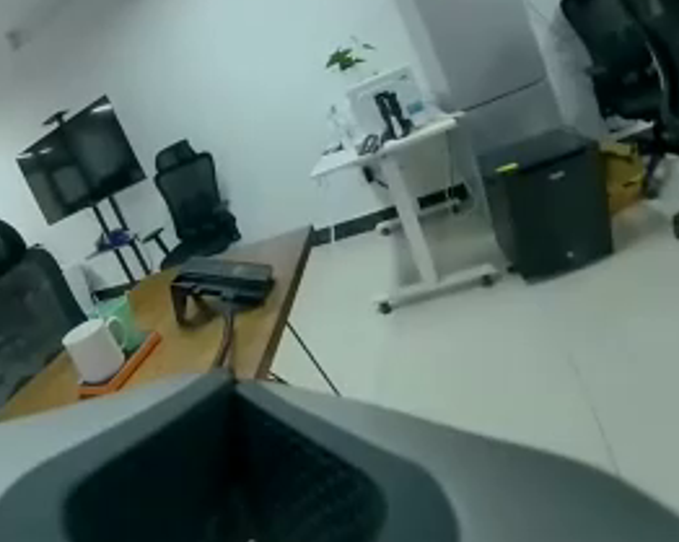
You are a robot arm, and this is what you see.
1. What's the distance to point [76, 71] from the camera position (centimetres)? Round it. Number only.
232
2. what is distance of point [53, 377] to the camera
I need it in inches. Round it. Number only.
27
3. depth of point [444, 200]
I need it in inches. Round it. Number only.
99
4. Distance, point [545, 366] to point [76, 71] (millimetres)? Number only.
3407
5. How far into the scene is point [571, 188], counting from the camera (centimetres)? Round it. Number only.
142
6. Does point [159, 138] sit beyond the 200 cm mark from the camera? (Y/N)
Y
